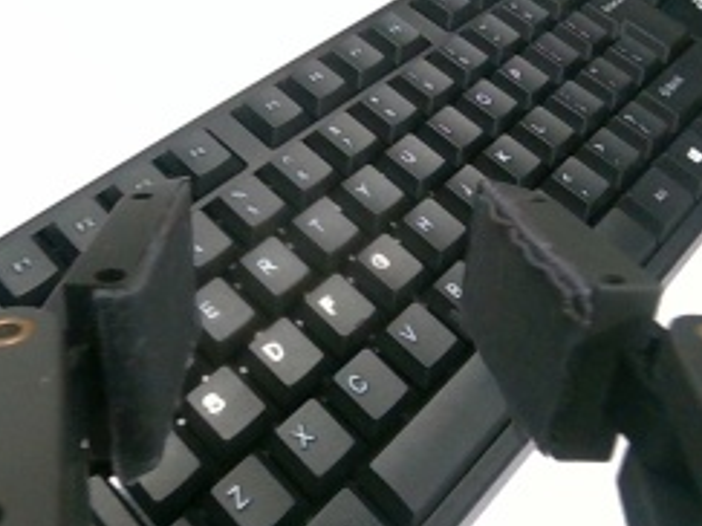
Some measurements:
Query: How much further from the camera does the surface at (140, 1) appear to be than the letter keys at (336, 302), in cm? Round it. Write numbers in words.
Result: eight centimetres
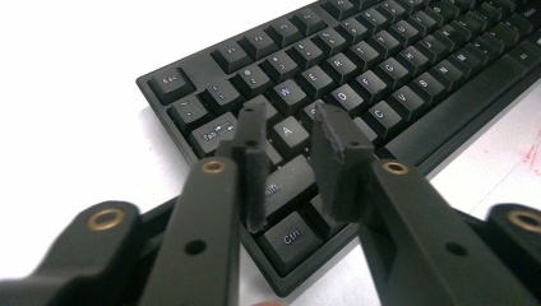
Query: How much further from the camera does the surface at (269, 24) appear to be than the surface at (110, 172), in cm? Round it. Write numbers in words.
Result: three centimetres
